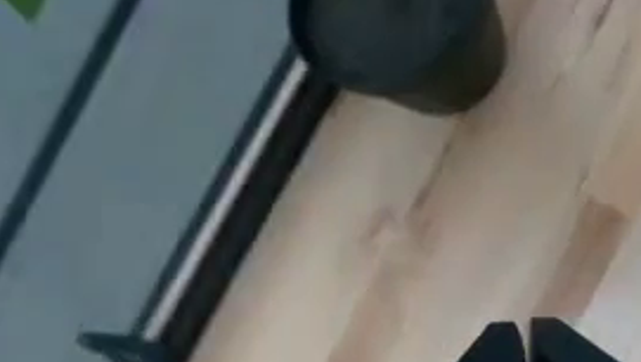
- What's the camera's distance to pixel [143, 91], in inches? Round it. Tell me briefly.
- Pixel [143, 91] lies at roughly 61 inches from the camera.
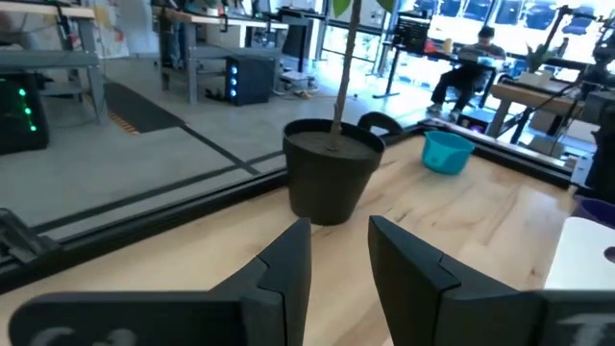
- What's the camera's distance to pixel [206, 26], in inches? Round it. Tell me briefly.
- Pixel [206, 26] lies at roughly 137 inches from the camera.
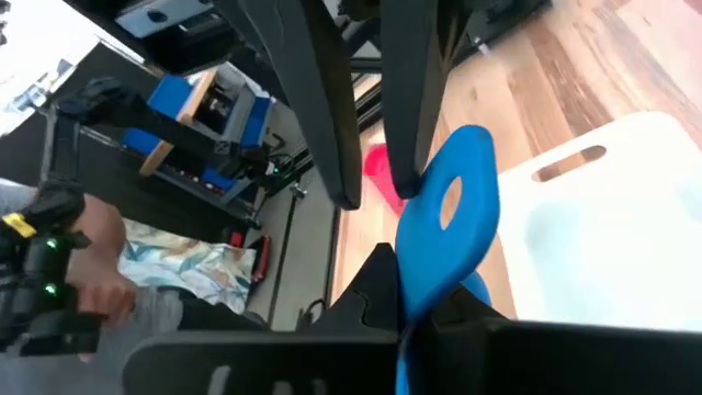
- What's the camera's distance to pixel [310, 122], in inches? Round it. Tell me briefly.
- Pixel [310, 122] lies at roughly 3 inches from the camera.
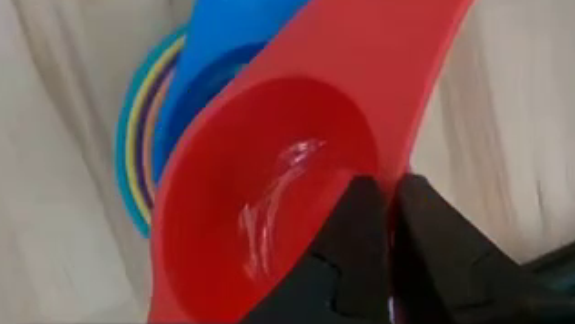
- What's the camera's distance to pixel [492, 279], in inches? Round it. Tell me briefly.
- Pixel [492, 279] lies at roughly 3 inches from the camera.
